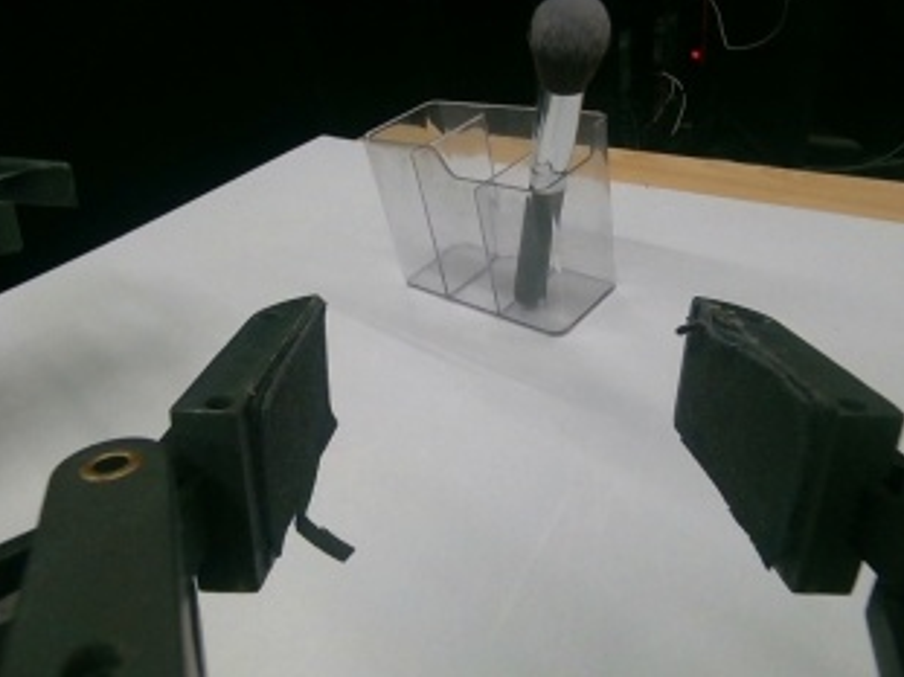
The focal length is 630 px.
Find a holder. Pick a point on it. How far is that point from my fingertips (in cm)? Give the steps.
Where the fingertips would meet: at (505, 365), depth ≈ 11.2 cm
Holder: at (504, 248), depth ≈ 32.6 cm
Forward = object depth - fingertip depth = 32.6 - 11.2 = 21.4 cm
Right of the fingertips ≈ 1.7 cm
Down from the fingertips ≈ -4.8 cm
Straight-line distance = √(forward² + right² + down²) = √(21.4² + 1.7² + (-4.8)²) = 22.0 cm
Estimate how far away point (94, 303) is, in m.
0.479
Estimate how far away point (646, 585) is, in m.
0.219
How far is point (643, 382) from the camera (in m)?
0.300
